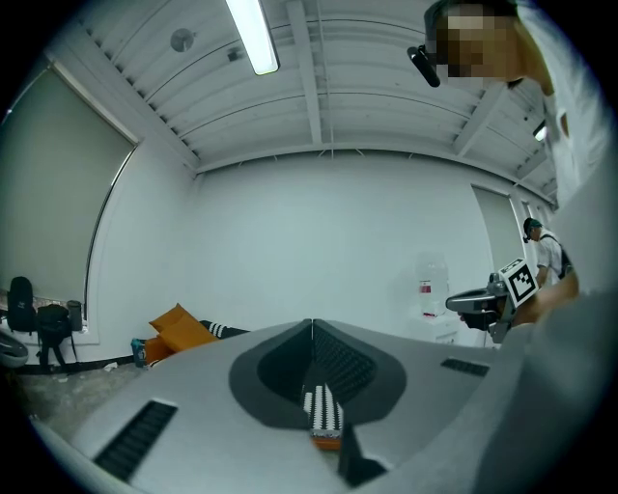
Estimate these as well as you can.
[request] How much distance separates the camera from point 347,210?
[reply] ~56.2 inches.
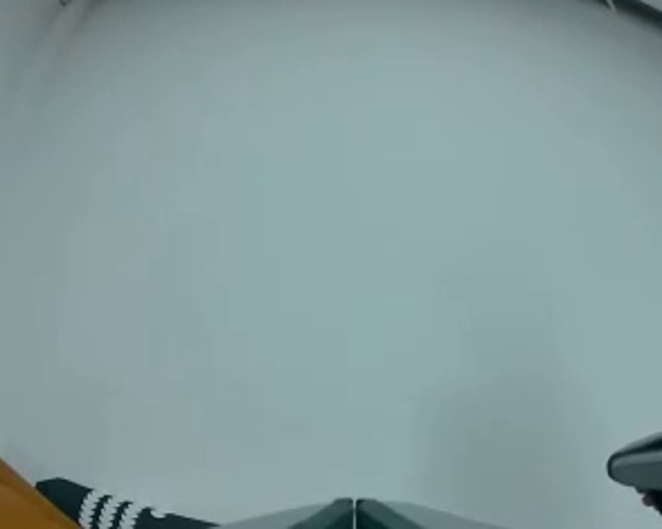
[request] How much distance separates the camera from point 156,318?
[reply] ~32.9 inches.
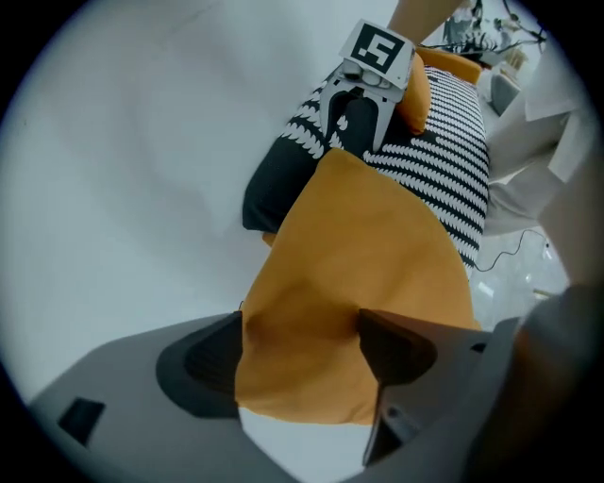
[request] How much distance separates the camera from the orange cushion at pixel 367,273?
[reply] ~4.5 inches.
